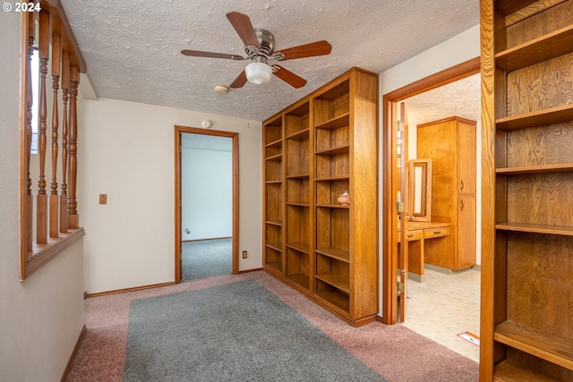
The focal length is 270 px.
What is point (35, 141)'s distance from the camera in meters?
2.25

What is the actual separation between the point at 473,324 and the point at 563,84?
2088 millimetres

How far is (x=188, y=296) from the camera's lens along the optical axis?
9.95 ft

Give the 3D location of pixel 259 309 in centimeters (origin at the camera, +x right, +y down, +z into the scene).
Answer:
(-28, 121, 268)

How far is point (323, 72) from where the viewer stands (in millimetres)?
2430

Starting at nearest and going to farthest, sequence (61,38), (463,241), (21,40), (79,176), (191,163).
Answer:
(21,40) → (61,38) → (79,176) → (463,241) → (191,163)

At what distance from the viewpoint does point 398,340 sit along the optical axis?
2137mm

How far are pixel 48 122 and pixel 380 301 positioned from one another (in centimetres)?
342

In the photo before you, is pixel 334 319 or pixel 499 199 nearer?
pixel 499 199

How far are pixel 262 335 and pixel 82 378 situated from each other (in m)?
1.22

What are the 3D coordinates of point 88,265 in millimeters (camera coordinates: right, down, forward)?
(-2277, 853, 3045)

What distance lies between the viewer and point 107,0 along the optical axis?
1.53 m

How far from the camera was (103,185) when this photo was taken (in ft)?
10.2

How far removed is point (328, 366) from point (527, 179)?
65.3 inches

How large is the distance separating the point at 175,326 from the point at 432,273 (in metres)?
3.61

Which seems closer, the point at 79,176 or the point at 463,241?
the point at 79,176

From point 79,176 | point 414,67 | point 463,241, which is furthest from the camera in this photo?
point 463,241

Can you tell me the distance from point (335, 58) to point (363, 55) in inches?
8.9

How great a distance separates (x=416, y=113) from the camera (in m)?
3.71

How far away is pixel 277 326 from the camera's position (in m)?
2.36

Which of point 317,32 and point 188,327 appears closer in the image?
point 317,32

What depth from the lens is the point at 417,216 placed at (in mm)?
4223

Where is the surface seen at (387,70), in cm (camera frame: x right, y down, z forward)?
(91, -109, 239)
